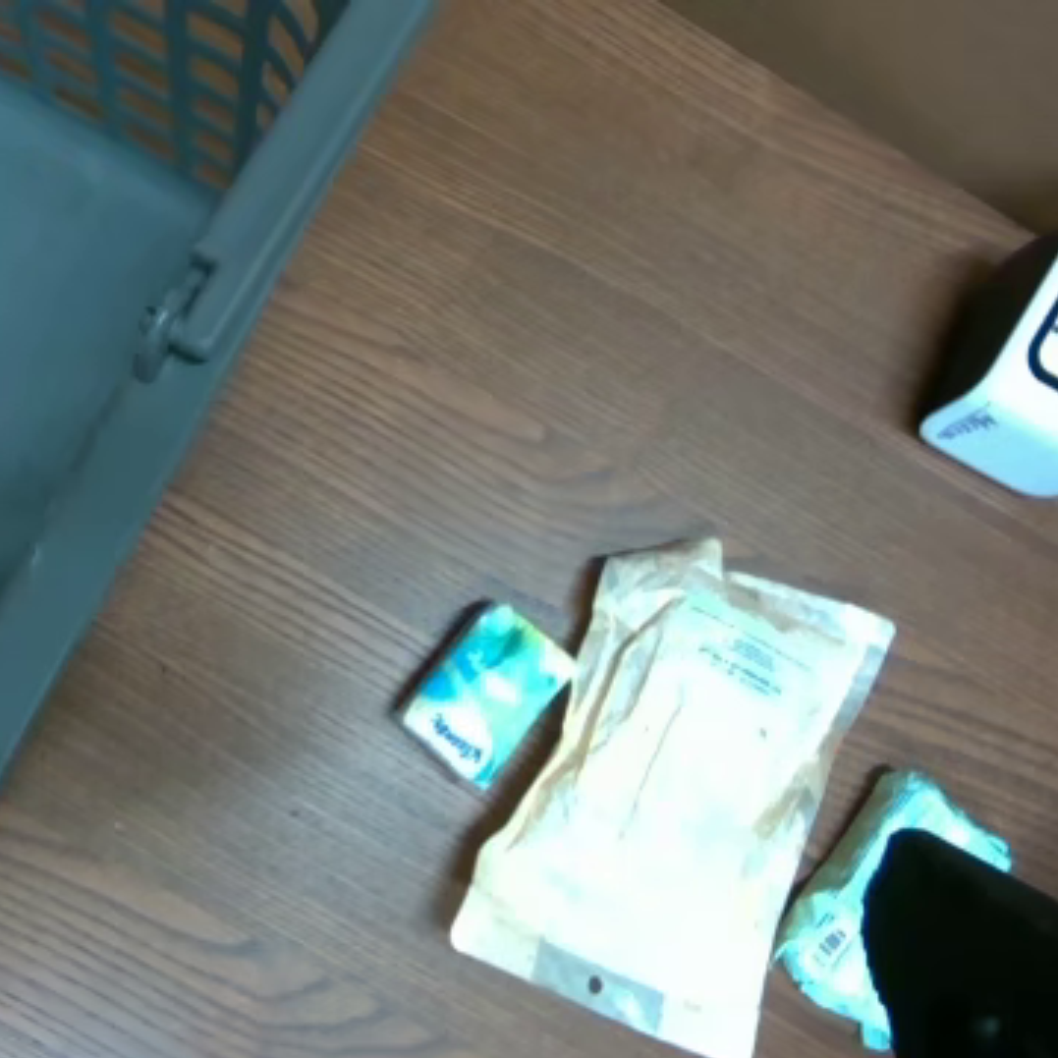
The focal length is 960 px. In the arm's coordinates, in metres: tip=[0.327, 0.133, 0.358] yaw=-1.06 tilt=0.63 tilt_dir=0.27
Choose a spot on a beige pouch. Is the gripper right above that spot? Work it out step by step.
Beige pouch: at (638, 867)
Spot straight below the gripper: (268, 720)
Error right in the picture ≈ 0.168 m
Error up in the picture ≈ -0.064 m
Picture right, in the arm's axes = (cos(yaw), sin(yaw)) = (cos(-1.06), sin(-1.06)) = (0.489, -0.872)
Picture up, in the arm's axes = (-sin(yaw), cos(yaw)) = (0.872, 0.489)
Move = error right * picture right + error up * picture up = 0.168 * (0.489, -0.872) + (-0.064) * (0.872, 0.489) = (0.026, -0.178) m
Target = tip + move = (0.327, 0.133) + (0.026, -0.178) = (0.353, -0.045) m
Length of the move = sqrt(0.026^2 + (-0.178)^2) = 0.180 m
Lined up (within 0.02 m)? 0.180 >= 0.02, so no
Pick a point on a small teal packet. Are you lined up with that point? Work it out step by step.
Small teal packet: at (499, 676)
Spot straight below the gripper: (268, 720)
Error right in the picture ≈ 0.104 m
Error up in the picture ≈ 0.022 m
Picture right, in the arm's axes = (cos(yaw), sin(yaw)) = (cos(-1.06), sin(-1.06)) = (0.489, -0.872)
Picture up, in the arm's axes = (-sin(yaw), cos(yaw)) = (0.872, 0.489)
Move = error right * picture right + error up * picture up = 0.104 * (0.489, -0.872) + 0.022 * (0.872, 0.489) = (0.070, -0.080) m
Target = tip + move = (0.327, 0.133) + (0.070, -0.080) = (0.397, 0.053) m
Length of the move = sqrt(0.070^2 + (-0.080)^2) = 0.106 m
Lined up (within 0.02 m)? 0.106 >= 0.02, so no
